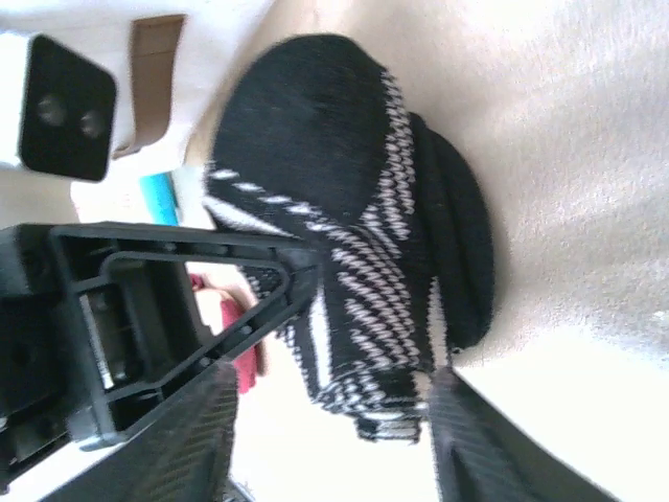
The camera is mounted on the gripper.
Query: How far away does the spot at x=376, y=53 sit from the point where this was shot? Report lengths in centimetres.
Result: 13.7 cm
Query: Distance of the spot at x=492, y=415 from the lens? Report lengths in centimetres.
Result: 7.0 cm
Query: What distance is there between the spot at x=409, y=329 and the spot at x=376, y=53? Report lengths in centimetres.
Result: 9.2 cm
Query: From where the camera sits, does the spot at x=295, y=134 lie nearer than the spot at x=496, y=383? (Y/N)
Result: Y
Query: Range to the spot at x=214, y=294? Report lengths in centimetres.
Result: 37.0 cm
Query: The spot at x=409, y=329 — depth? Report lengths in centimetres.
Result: 10.0 cm
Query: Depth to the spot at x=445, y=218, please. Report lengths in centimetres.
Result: 11.1 cm
